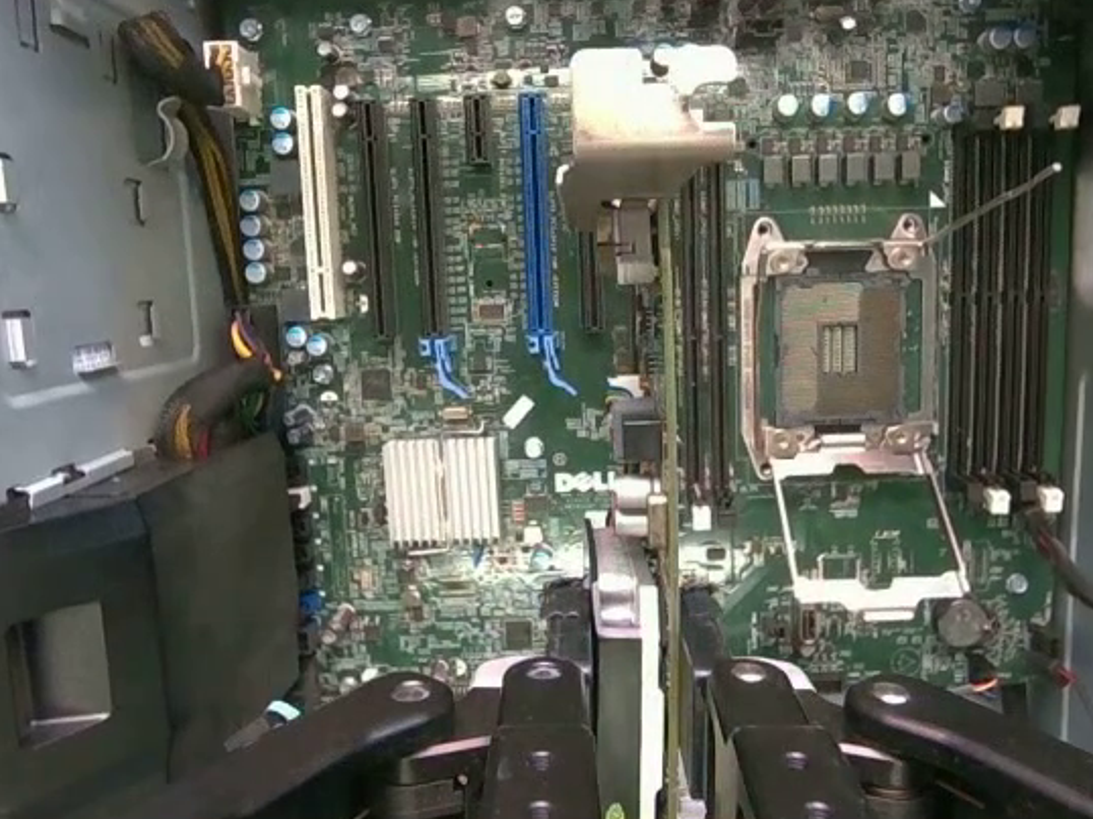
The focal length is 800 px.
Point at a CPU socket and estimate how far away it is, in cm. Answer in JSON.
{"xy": [836, 311], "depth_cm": 30.9}
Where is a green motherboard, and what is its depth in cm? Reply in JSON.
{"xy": [439, 610], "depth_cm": 32.6}
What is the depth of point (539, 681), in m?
0.105
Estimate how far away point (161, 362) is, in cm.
26.3
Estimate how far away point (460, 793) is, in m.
0.097
